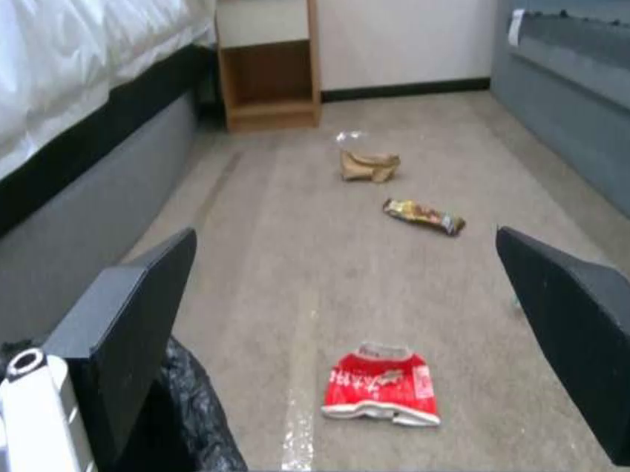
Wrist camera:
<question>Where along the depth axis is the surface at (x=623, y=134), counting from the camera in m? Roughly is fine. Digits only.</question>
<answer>0.83</answer>
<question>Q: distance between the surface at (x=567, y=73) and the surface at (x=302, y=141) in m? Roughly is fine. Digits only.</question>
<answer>0.89</answer>
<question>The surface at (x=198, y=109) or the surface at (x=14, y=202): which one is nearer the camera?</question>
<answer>surface at (x=14, y=202)</answer>
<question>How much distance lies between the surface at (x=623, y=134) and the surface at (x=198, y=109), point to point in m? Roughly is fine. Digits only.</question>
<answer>1.49</answer>
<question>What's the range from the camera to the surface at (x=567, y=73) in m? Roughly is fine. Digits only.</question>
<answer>1.03</answer>
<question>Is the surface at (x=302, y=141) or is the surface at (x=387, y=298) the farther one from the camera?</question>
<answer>surface at (x=302, y=141)</answer>
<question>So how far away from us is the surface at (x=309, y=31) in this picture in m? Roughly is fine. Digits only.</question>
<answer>1.44</answer>
